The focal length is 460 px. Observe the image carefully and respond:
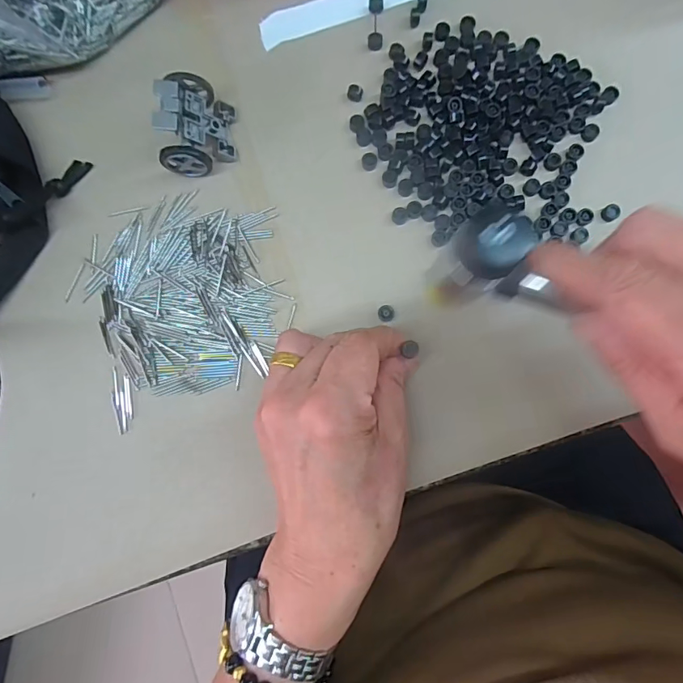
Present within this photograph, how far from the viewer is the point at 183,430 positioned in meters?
0.257

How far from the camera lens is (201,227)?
27.2cm

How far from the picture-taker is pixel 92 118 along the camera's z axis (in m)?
0.284

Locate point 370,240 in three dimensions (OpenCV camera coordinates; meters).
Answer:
(0.017, -0.058, 0.264)

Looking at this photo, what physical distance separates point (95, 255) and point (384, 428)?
0.647ft

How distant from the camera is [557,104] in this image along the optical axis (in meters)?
0.266

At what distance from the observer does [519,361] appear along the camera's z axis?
0.849 ft

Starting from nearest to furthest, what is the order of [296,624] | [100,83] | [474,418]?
[296,624] < [474,418] < [100,83]

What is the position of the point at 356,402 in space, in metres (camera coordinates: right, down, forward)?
(0.007, 0.026, 0.193)

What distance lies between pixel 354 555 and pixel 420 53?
0.277 metres

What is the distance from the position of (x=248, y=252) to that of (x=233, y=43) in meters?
0.136

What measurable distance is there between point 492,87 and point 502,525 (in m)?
0.263

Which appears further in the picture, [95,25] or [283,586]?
[95,25]

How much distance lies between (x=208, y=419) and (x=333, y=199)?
14.5 cm

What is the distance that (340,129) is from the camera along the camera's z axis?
0.275m

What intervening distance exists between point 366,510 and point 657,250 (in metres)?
0.147

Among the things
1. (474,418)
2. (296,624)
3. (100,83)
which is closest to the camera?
(296,624)

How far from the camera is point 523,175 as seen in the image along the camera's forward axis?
10.38 inches

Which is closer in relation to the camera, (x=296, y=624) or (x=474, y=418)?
(x=296, y=624)

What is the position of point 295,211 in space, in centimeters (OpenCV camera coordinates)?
(-2.6, -7.6, 27.1)

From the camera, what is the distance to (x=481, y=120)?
0.266 m

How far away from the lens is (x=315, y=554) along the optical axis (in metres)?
0.203

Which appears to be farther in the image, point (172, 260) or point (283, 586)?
point (172, 260)
